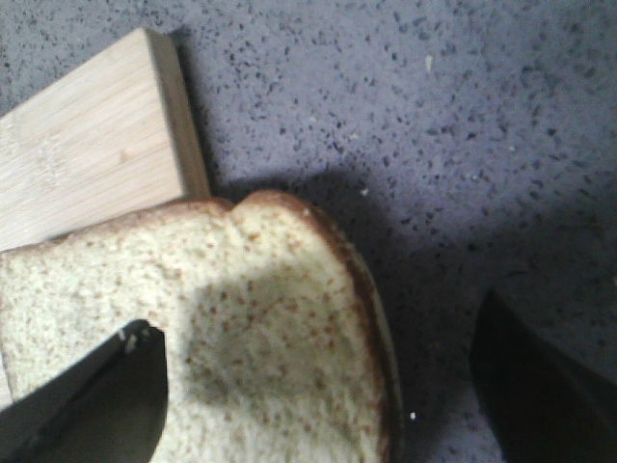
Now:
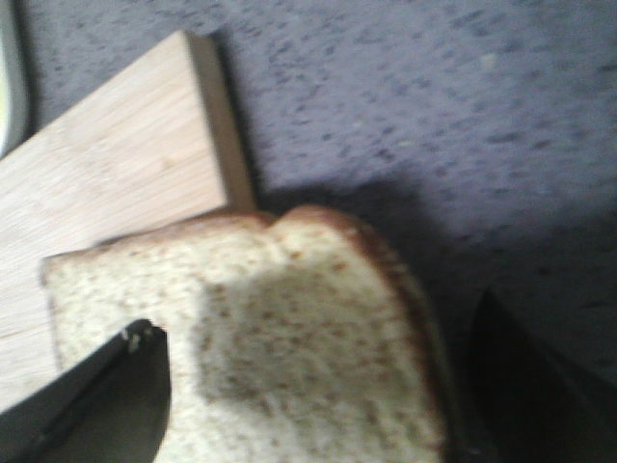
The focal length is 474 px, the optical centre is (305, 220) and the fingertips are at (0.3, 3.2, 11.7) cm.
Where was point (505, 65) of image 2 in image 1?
[443, 65]
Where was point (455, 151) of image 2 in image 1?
[399, 143]
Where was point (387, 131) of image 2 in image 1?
[339, 125]
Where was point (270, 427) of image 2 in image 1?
[224, 403]
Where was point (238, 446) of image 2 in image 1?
[191, 426]
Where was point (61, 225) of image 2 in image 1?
[9, 222]
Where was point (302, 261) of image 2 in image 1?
[259, 242]
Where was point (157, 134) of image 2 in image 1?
[115, 128]
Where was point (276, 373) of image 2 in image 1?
[231, 351]
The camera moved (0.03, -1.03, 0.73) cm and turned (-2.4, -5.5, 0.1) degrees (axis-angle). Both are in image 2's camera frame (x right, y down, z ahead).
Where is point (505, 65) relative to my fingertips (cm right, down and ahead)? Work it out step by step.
Same point in image 1: (443, 65)
Lens distortion: small
Corrected for the turn = (443, 65) rotated by (2.4, 5.5, -0.1) degrees = (496, 37)
Parallax in y = 37 - 65 = -28 px
Pixels from centre = 37 - 220 = -183 px
Depth = (focal length * move down - pixels from centre * move ahead) / parallax = (474 * (-1.03) - (-183) * 0.73) / (-28) = (-488.22 - (-133.59)) / (-28) = -354.63 / (-28) = 12.7 cm
Right of the camera = (x - centre x) * depth / focal length = (505 - 305) * 12.7 / 474 = 5.4 cm
Down from the camera = (y - centre y) * depth / focal length = (65 - 220) * 12.7 / 474 = -4.2 cm
From the fingertips = (right, down, depth) - fingertips = (5.4, -4.2, 12.7) - (0.3, 3.2, 11.7) = (5.1, -7.4, 1.0) cm
If I closed now, would that point be between the fingertips? no
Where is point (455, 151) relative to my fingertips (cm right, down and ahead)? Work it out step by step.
Same point in image 1: (399, 143)
Lens distortion: small
Corrected for the turn = (399, 143) rotated by (2.4, 5.5, -0.1) degrees = (448, 120)
Parallax in y = 120 - 151 = -31 px
Pixels from centre = 120 - 220 = -100 px
Depth = (focal length * move down - pixels from centre * move ahead) / parallax = (474 * (-1.03) - (-100) * 0.73) / (-31) = (-488.22 - (-73)) / (-31) = -415.22 / (-31) = 13.4 cm
Right of the camera = (x - centre x) * depth / focal length = (455 - 305) * 13.4 / 474 = 4.2 cm
Down from the camera = (y - centre y) * depth / focal length = (151 - 220) * 13.4 / 474 = -2.0 cm
From the fingertips = (right, down, depth) - fingertips = (4.2, -2.0, 13.4) - (0.3, 3.2, 11.7) = (3.9, -5.2, 1.7) cm
If I closed now, would that point be between the fingertips? no
